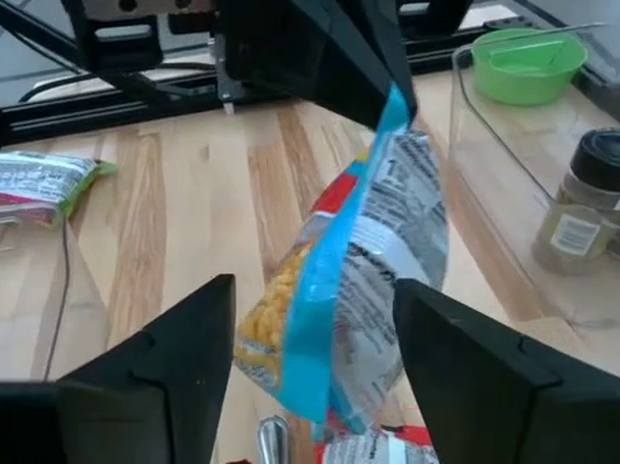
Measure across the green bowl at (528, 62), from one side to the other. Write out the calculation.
Real size ≈ 8.1 cm
Edges: (528, 29), (528, 104)
Size in pixels = 104 - 29 = 75 px
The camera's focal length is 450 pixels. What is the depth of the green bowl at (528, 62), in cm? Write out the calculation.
Distance = focal length × real size / size in pixels = 450 × 8.1 / 75 = 48.6 cm
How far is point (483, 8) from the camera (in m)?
0.694
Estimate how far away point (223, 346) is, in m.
0.093
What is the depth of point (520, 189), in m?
0.420
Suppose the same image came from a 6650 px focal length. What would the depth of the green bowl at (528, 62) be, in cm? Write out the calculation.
Distance = focal length × real size / size in pixels = 6650 × 8.1 / 75 = 718.2 cm
